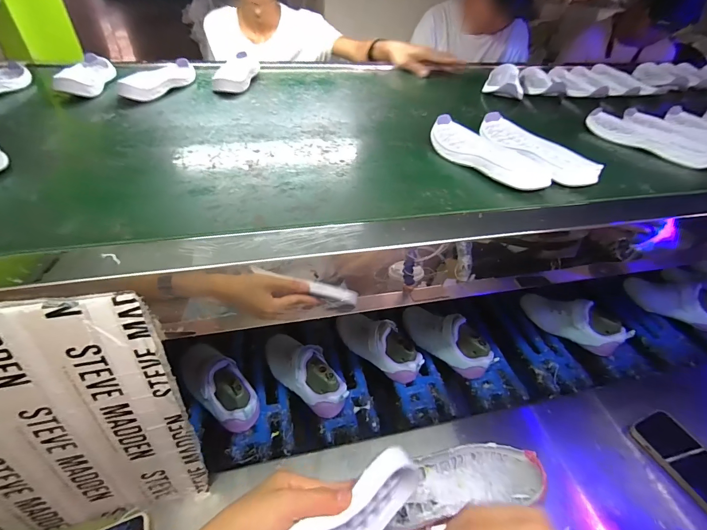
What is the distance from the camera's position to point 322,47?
3.910ft

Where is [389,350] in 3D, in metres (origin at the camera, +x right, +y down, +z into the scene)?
(0.063, 0.154, 0.618)

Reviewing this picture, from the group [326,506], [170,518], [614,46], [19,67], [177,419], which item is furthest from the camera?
[614,46]

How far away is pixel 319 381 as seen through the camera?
0.551m

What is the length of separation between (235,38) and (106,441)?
1331mm

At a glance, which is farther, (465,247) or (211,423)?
(465,247)

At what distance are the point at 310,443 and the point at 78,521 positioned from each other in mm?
353

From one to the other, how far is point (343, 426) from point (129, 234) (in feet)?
1.409

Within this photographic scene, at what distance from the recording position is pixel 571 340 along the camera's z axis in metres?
0.716

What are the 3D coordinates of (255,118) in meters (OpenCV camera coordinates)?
(-0.163, -0.243, 0.554)

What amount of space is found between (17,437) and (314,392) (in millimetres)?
349

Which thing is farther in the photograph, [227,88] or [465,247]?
[465,247]

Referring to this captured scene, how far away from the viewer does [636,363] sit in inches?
29.14

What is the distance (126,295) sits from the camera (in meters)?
0.271

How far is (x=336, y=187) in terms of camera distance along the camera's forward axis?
1.325 feet

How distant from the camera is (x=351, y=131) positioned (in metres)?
0.539

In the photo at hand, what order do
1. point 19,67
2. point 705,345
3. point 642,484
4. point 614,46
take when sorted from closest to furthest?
1. point 642,484
2. point 19,67
3. point 705,345
4. point 614,46

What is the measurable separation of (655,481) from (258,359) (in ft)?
2.075

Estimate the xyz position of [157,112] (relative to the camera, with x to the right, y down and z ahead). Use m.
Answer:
(-0.327, -0.255, 0.552)

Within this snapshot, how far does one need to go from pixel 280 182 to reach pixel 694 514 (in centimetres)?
70.4

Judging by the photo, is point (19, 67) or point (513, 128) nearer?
point (513, 128)

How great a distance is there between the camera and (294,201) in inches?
14.74

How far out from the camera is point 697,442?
548 mm
